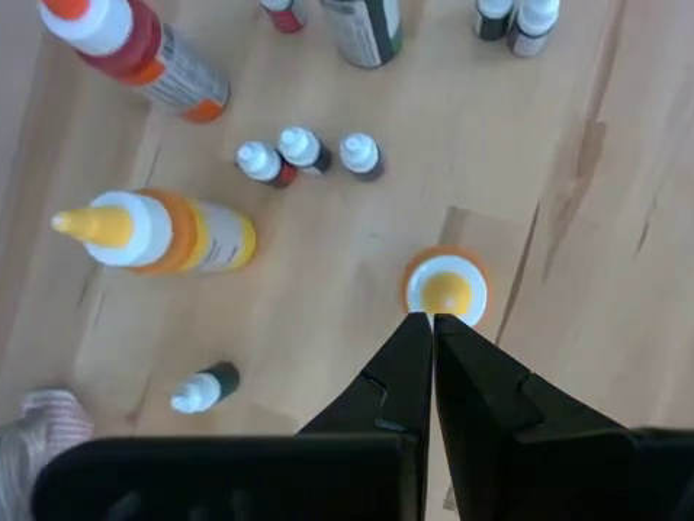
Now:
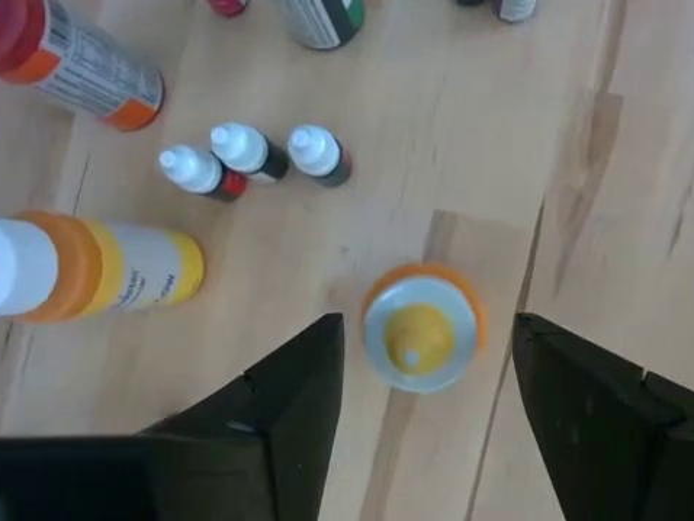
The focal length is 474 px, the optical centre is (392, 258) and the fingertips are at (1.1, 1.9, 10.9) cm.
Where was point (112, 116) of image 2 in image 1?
[189, 111]
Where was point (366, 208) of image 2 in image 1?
[394, 201]
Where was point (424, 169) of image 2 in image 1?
[444, 172]
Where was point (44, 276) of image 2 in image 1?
[162, 239]
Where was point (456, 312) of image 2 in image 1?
[476, 284]
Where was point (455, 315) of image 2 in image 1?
[475, 286]
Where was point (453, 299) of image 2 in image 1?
[474, 273]
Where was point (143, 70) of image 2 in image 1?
[217, 76]
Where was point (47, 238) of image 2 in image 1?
[164, 210]
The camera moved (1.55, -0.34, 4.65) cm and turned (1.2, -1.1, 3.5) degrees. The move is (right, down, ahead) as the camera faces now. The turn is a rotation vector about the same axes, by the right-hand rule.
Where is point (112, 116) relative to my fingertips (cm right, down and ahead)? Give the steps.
Match in image 1: (189, 111)
Lens distortion: small
Corrected for the turn = (189, 111) rotated by (-1.2, 1.1, -3.5) degrees = (193, 135)
Disparity in x = 193 − 112 = 81 px
Pixels from centre = 193 − 392 = -199 px
Depth = (focal length × move right − pixels from centre × move ahead) / disparity = (474 × 1.55 − (-199) × 4.65) / 81 = (734.7 − (-925.35)) / 81 = 1660.05 / 81 = 20.5 cm
Right of the camera ≈ -12.3 cm
Down from the camera ≈ -6.2 cm
Offset = (right, down, depth) − fingertips = (-12.3, -6.2, 20.5) − (1.1, 1.9, 10.9) = (-13.4, -8.1, 9.6) cm
If I closed now, would that point be between the fingertips? no
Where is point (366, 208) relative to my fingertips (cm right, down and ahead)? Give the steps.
Match in image 1: (394, 201)
Lens distortion: small
Corrected for the turn = (394, 201) rotated by (-1.2, 1.1, -3.5) degrees = (400, 211)
Disparity in x = 400 − 366 = 34 px
Pixels from centre = 400 − 392 = 8 px
Depth = (focal length × move right − pixels from centre × move ahead) / disparity = (474 × 1.55 − 8 × 4.65) / 34 = (734.7 − 37.2) / 34 = 697.5 / 34 = 20.5 cm
Right of the camera = (x − centre x) × depth / focal length = (366 − 392) × 20.5 / 474 = -1.1 cm
Down from the camera = (y − centre y) × depth / focal length = (208 − 258) × 20.5 / 474 = -2.2 cm
Offset = (right, down, depth) − fingertips = (-1.1, -2.2, 20.5) − (1.1, 1.9, 10.9) = (-2.2, -4.1, 9.6) cm
If I closed now, would that point be between the fingertips? no
